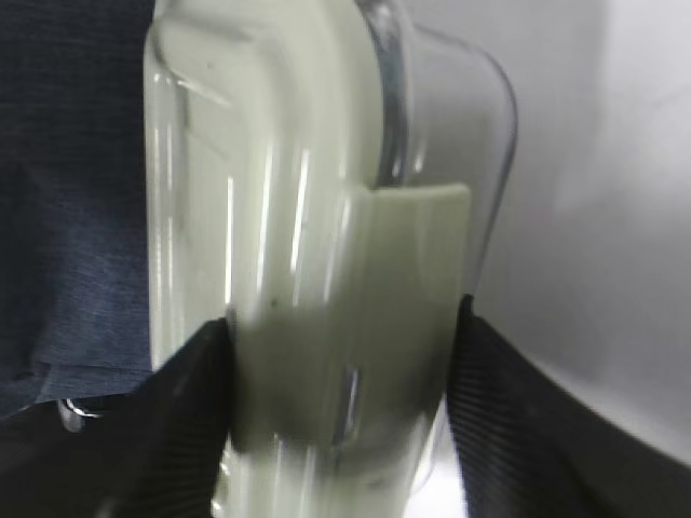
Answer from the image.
- What's the 3D distance the point at (3, 346) to the point at (506, 194) in meters? Digits only.
= 0.189
- Checking: how far is the point at (3, 346) from my camera right now in meters? Digits only.
= 0.199
- What's the z-distance of the point at (126, 79) from the camera in meters? Digits only.
= 0.166
- please estimate depth for the point at (167, 394)
Use meters. Digits only.
= 0.084
- Quick one: depth of the point at (506, 194) in meters? Digits only.
= 0.123
